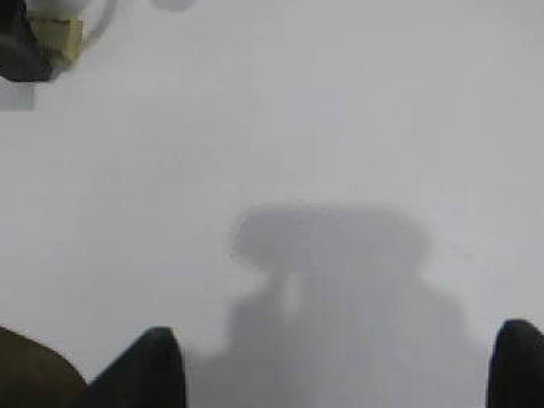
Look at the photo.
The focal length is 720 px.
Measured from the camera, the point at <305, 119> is 35.3 cm away.
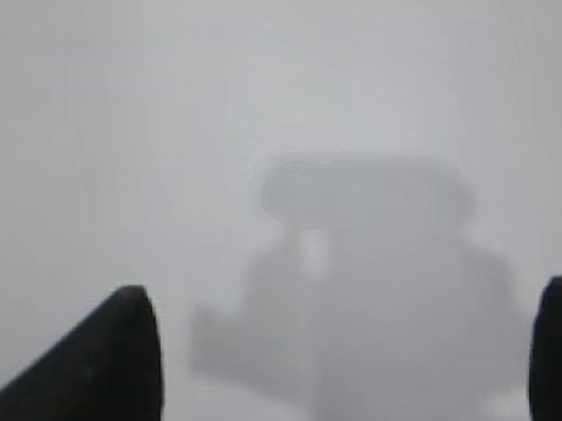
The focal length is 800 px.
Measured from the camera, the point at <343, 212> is 33.9 cm away.
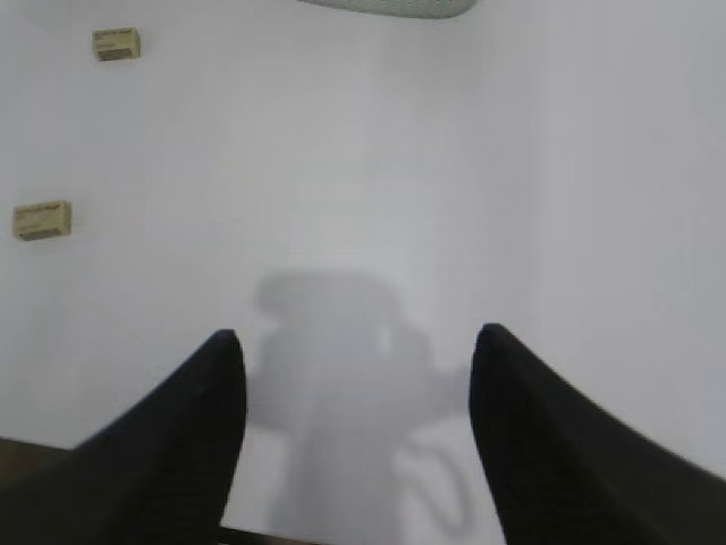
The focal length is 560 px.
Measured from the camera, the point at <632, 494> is 6.4 cm away.
